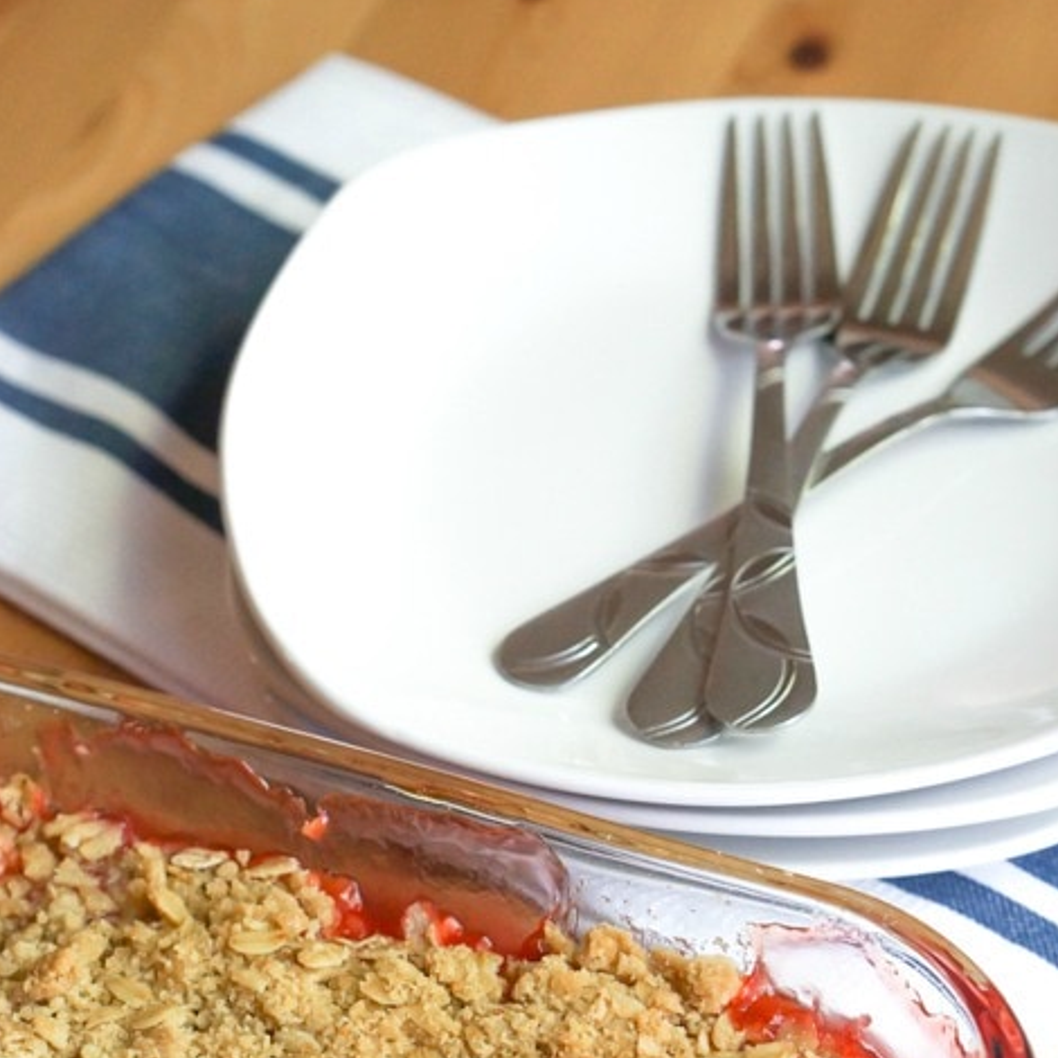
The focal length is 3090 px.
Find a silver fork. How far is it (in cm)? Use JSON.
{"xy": [773, 320], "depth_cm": 70.9}
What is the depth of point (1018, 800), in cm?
60.4
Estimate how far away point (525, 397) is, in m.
0.704
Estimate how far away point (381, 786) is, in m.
0.587
